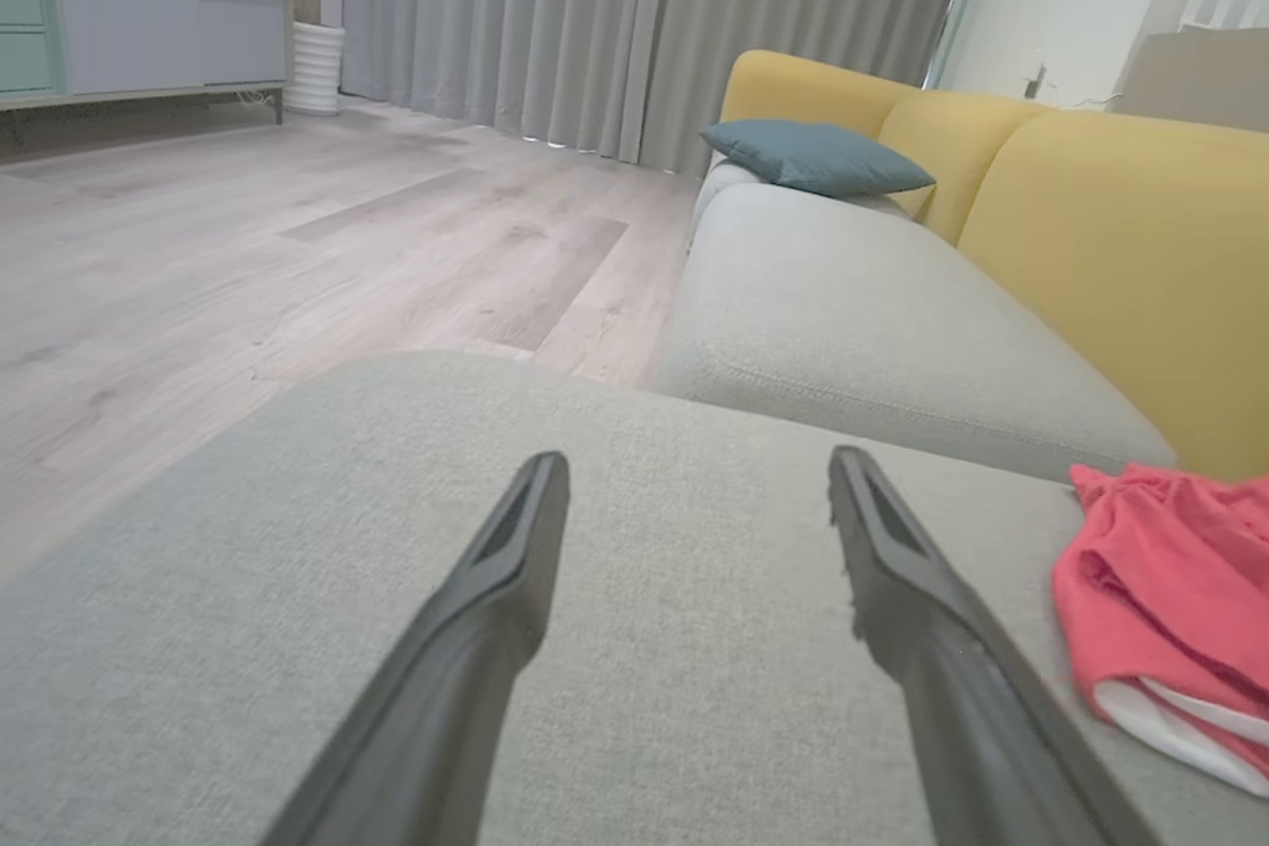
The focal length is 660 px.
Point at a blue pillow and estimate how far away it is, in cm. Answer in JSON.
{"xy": [818, 157], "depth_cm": 163.2}
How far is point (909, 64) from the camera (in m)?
3.303
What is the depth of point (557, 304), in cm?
155.3
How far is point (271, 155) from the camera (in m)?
2.154
